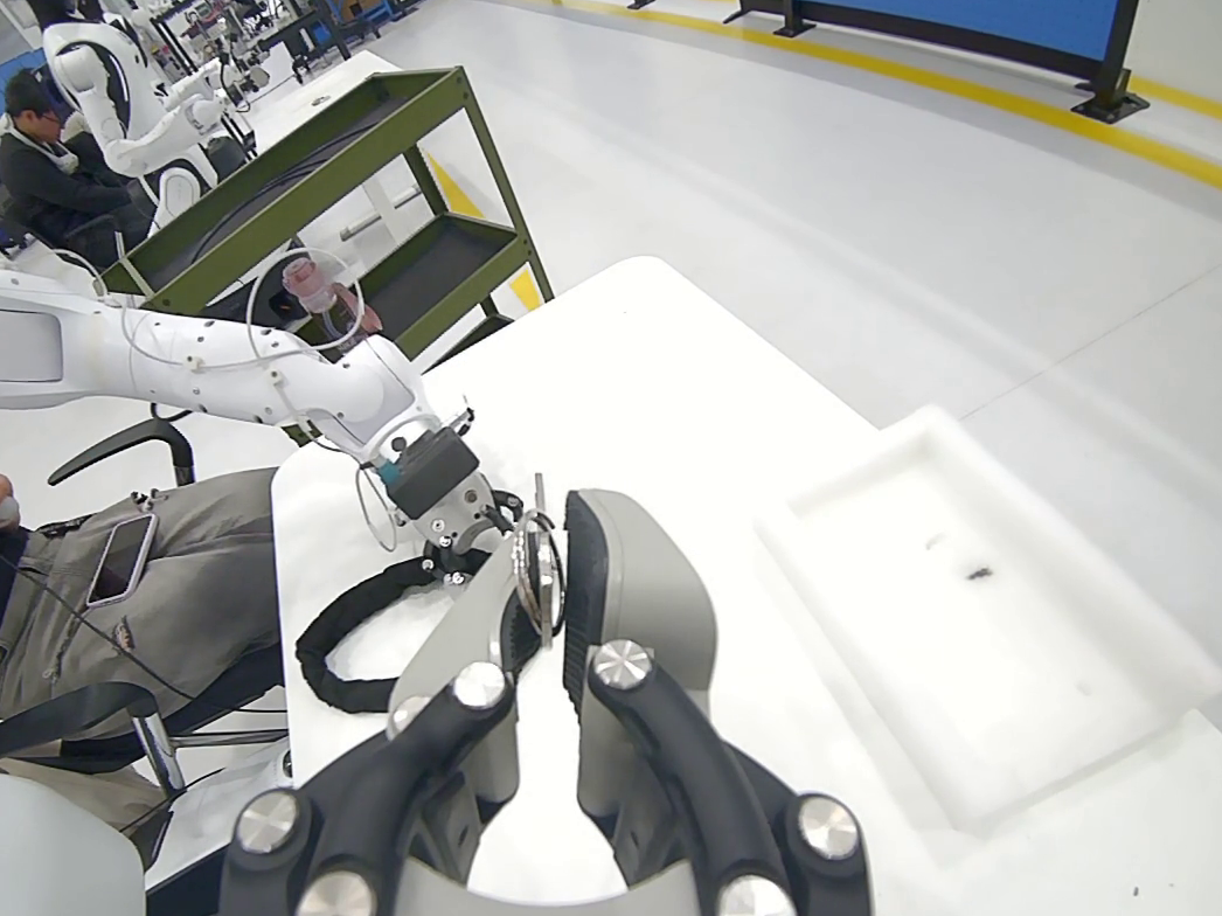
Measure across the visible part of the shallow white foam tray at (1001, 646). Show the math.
Physical size ≈ 24.9 cm
Edge pixels: (876, 439), (1098, 762)
Size in pixels = √((1098 − 876)² + (762 − 439)²) = 392 px
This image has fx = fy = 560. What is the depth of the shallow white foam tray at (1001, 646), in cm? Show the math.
Distance from the camera = focal length × physical size / size in pixels = 560 × 24.9 / 392 = 35.6 cm
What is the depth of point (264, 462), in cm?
192.9
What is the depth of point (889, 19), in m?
1.985
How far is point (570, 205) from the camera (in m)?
2.162
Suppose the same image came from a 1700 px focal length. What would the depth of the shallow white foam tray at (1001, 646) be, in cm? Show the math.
Distance from the camera = focal length × physical size / size in pixels = 1700 × 24.9 / 392 = 108.0 cm
